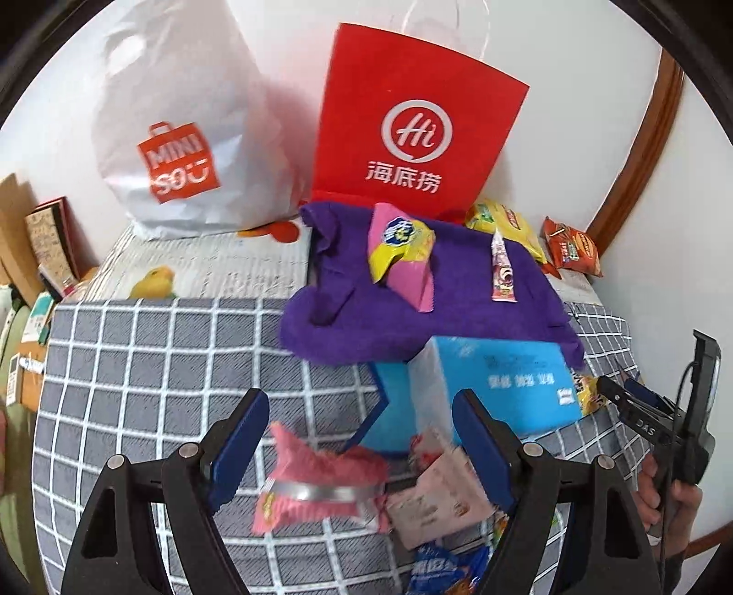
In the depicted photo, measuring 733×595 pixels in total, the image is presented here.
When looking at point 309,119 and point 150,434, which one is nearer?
point 150,434

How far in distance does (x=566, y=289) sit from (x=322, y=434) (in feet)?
1.593

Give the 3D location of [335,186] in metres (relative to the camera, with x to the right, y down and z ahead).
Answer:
(-0.033, -0.165, 0.327)

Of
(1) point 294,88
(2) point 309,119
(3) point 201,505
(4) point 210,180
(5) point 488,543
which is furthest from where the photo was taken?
(2) point 309,119

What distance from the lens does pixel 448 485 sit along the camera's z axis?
0.143 meters

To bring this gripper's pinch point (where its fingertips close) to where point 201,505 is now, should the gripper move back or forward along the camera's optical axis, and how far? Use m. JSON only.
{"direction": "back", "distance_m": 0.082}

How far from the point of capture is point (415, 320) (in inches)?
11.18

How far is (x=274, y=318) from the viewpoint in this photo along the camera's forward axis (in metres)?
0.247

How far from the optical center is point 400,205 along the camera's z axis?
35.2 centimetres

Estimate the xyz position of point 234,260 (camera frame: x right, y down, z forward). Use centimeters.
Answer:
(-14.4, -6.5, 29.2)

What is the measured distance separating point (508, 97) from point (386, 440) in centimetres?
38.1

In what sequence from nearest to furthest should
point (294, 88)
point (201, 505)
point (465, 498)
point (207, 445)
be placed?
point (201, 505) → point (207, 445) → point (465, 498) → point (294, 88)

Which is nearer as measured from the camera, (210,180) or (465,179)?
(210,180)

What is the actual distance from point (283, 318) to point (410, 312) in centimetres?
13.1

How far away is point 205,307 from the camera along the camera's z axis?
23.3cm

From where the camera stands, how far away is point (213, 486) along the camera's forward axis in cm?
6.0

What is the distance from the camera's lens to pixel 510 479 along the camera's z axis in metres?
0.061

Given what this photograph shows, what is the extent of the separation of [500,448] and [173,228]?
37.9 cm

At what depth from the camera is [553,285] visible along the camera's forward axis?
412 mm

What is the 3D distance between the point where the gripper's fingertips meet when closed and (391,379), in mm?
115

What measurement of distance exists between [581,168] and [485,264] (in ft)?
1.180

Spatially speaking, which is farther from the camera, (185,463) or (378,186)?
(378,186)

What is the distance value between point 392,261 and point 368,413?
0.147 metres

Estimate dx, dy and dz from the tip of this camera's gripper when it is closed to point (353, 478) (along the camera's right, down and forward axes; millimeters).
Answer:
(-4, 59, 15)

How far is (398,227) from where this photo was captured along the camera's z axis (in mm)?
274

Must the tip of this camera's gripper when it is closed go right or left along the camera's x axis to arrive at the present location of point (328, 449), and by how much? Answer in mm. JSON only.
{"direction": "left", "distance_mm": 24}

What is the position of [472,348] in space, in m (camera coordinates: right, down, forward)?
(0.086, 0.024, 0.206)
